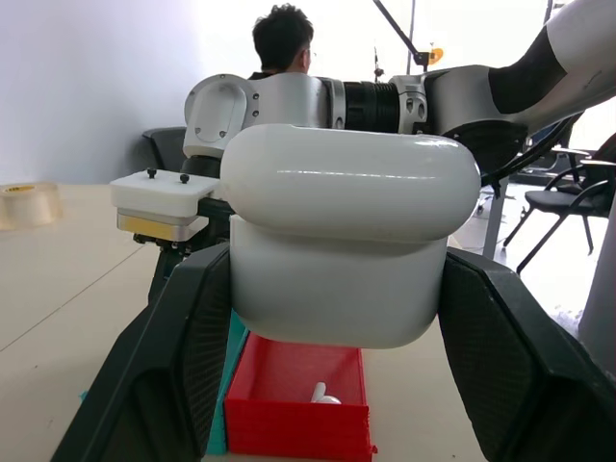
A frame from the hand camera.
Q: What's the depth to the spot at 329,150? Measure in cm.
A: 7.6
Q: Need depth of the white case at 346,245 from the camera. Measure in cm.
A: 8.3
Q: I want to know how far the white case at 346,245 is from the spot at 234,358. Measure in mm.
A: 178
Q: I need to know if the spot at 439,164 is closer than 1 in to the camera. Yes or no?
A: no
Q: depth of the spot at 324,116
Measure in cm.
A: 27.5
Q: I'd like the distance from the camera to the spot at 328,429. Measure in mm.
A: 202
